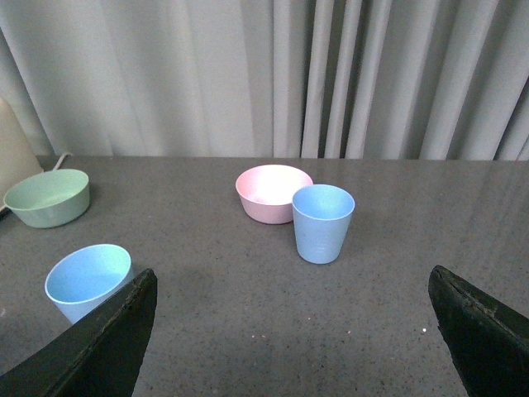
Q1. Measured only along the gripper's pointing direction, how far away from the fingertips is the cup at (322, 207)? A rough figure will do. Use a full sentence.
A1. In the pointing direction, the distance still to close between the jaws and the cup at (322, 207) is 30 centimeters.

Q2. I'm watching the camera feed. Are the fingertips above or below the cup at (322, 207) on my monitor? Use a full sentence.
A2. In the picture, the fingertips are below the cup at (322, 207).

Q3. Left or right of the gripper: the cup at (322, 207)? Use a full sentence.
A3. Relative to the end effector, the cup at (322, 207) falls on the right.

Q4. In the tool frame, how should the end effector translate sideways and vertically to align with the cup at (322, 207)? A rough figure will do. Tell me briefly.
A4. Move the gripper 7 centimeters right and 16 centimeters down.

